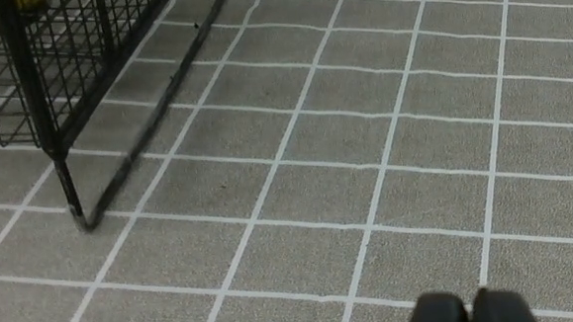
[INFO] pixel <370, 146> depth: 16.7 in
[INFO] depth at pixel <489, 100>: 17.4 in
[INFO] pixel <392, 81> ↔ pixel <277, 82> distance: 2.4 in
